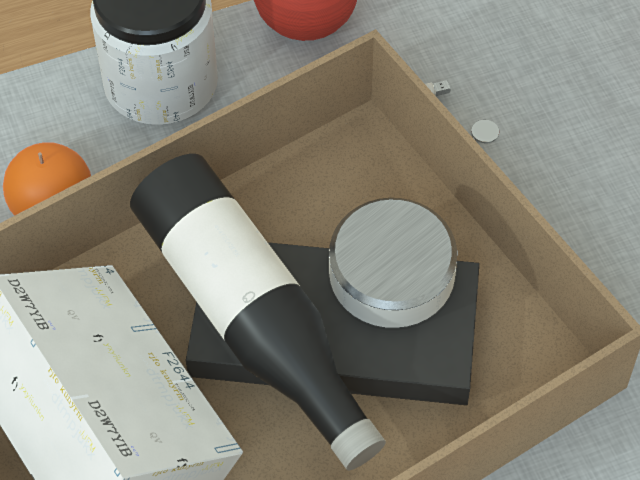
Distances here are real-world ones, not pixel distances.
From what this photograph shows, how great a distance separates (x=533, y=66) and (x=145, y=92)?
0.30 m

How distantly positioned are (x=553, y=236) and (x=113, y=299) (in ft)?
0.95

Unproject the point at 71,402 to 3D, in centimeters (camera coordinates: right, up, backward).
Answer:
(-14.7, -9.6, -95.9)

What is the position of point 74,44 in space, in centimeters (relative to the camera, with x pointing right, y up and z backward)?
(-35.4, 28.2, -234.3)

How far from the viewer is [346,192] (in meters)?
1.17

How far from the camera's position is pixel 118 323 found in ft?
3.40

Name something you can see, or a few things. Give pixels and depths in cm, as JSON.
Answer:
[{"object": "coin", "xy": [485, 131], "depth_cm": 120.4}, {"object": "bottle", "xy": [251, 298], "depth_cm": 102.4}]

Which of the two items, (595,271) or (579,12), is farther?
(579,12)

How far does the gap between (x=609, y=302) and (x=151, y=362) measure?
0.29m

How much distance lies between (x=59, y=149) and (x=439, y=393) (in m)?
0.31

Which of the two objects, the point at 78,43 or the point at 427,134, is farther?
the point at 78,43

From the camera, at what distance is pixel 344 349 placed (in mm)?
1074

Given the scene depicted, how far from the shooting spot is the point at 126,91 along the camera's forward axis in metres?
1.18

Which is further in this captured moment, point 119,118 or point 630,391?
point 119,118

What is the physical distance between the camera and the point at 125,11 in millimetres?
1133

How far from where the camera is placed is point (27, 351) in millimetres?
985

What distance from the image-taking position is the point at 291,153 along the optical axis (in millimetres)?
1192

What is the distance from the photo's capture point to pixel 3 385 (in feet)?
3.29
